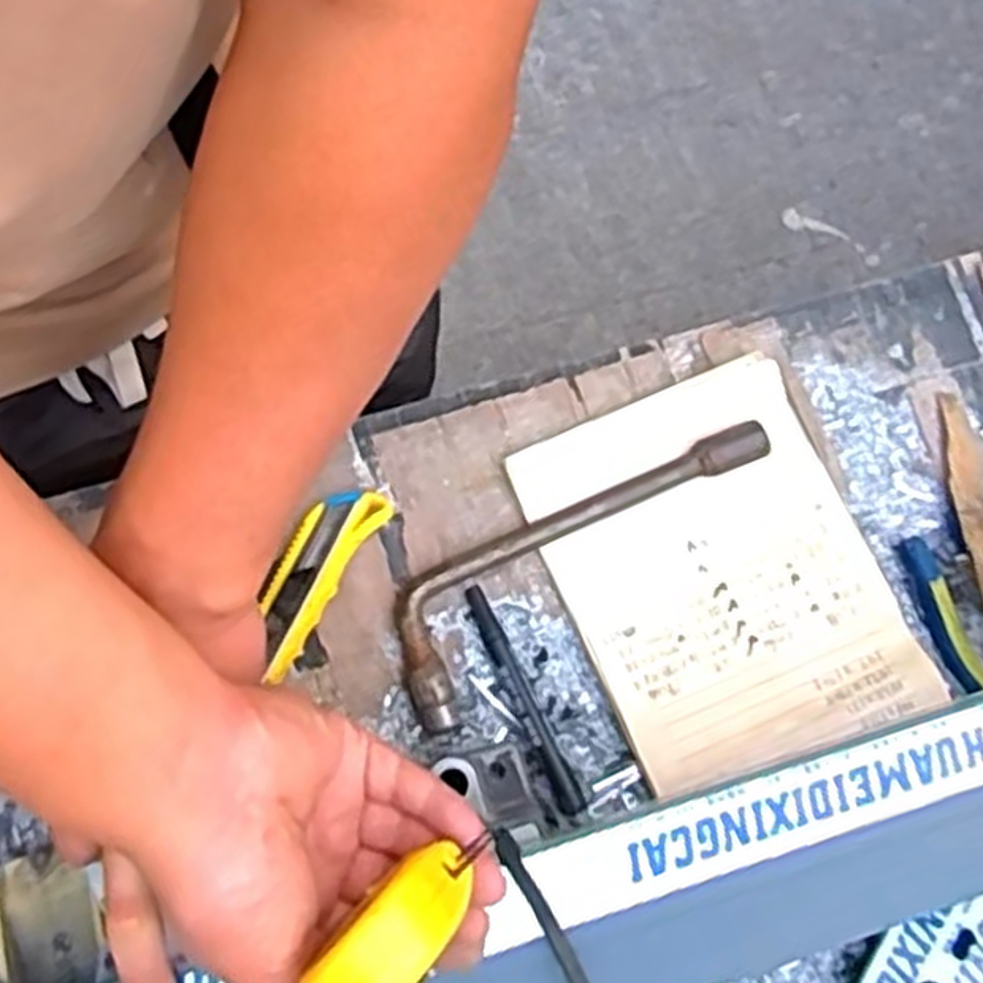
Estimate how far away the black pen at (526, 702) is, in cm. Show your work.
Edge pixels: (472, 585), (578, 816)
Actual size across the view: about 14.4 cm
Size in pixels = sqrt((578 - 472)^2 + (816 - 585)^2) = 254 px
Focal length: about 1070 px
Distance = focal length * actual size / size in pixels = 1070 * 14.4 / 254 = 60.7 cm
